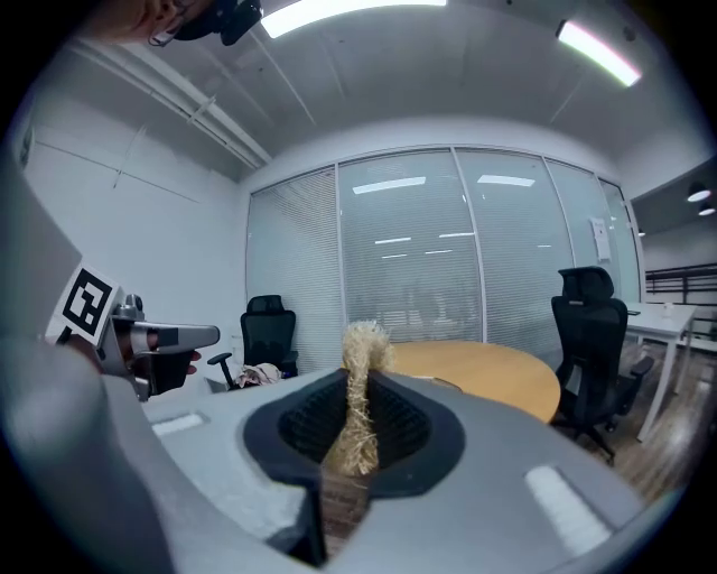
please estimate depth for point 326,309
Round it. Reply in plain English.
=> The camera is separated from point 326,309 by 145 cm.
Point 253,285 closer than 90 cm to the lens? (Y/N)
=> N.
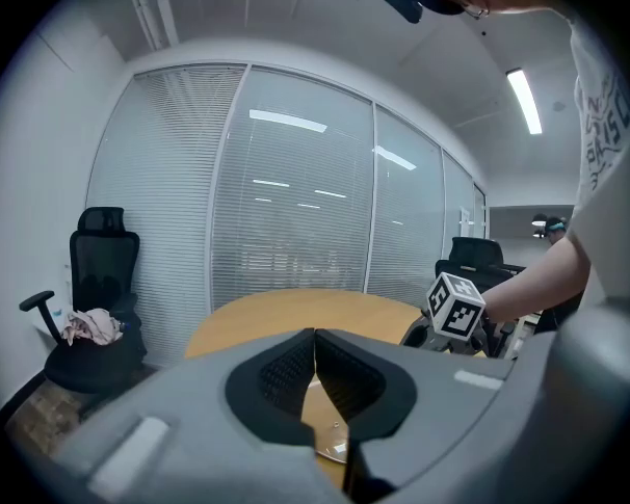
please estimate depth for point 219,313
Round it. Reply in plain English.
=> The camera is separated from point 219,313 by 52 cm.
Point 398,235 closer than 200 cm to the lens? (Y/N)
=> Y.
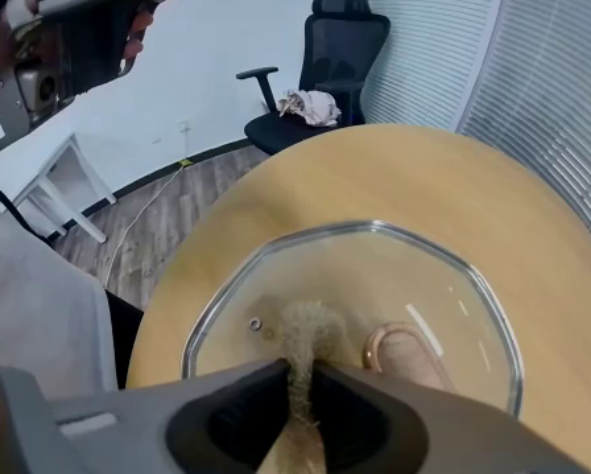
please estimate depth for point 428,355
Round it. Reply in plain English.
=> The camera is separated from point 428,355 by 13 cm.
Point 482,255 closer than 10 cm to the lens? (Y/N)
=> N.
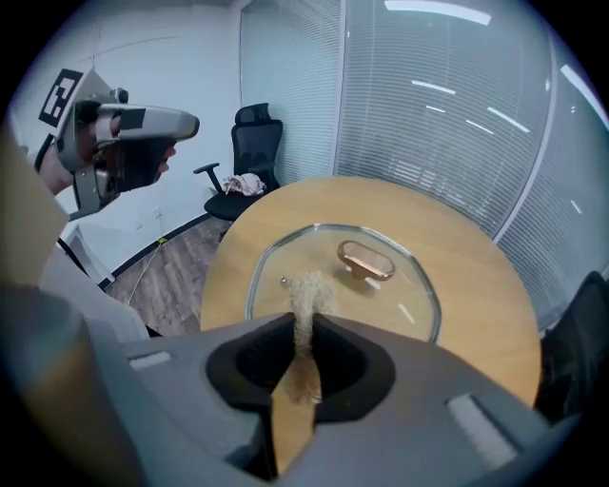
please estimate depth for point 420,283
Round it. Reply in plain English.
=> The camera is separated from point 420,283 by 22 cm.
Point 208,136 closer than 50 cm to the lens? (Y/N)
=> N.
